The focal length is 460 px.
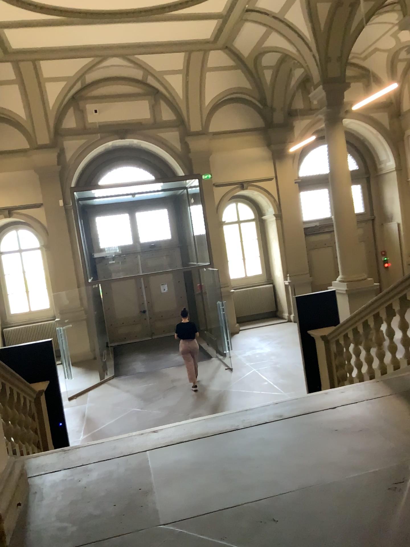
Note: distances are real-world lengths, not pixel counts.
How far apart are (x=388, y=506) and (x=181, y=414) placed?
2618 mm

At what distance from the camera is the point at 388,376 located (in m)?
4.30

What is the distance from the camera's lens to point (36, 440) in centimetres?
427

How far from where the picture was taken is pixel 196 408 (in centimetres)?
478

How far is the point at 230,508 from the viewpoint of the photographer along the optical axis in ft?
8.52

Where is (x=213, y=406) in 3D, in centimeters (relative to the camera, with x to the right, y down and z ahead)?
(8, 139, 474)

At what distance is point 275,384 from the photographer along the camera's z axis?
4.97 metres

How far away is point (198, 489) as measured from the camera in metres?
2.84

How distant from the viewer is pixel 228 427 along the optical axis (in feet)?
12.2

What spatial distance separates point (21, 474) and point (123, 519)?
859 millimetres

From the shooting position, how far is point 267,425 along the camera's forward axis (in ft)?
12.1

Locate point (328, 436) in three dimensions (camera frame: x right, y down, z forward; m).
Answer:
(0.90, 1.20, 3.33)

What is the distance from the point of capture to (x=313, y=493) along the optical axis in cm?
263

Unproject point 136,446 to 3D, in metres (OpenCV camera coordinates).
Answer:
(-0.55, 1.38, 3.59)
